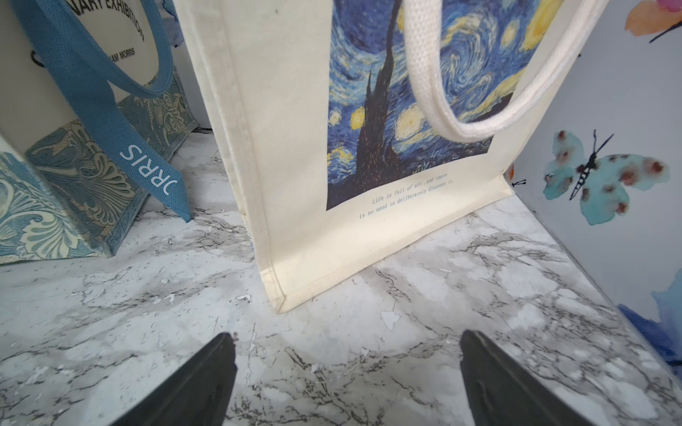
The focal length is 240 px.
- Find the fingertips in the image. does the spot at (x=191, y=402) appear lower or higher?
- In the image, the spot at (x=191, y=402) appears lower than the fingertips.
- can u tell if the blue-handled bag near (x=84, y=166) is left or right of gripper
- I'd say left.
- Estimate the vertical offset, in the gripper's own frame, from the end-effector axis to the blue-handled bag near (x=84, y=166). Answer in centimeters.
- It's 2.1 cm up in the gripper's frame.
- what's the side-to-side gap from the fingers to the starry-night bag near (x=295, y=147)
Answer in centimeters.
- Probably 3.0 cm to the left.
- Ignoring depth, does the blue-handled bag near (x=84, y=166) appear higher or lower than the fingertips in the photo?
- In the photo, the blue-handled bag near (x=84, y=166) appears higher than the fingertips.
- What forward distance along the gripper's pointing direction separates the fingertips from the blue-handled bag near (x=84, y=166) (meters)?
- About 0.161 m, forward only.
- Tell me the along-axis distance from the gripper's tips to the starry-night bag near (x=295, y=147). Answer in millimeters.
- Still 81 mm.
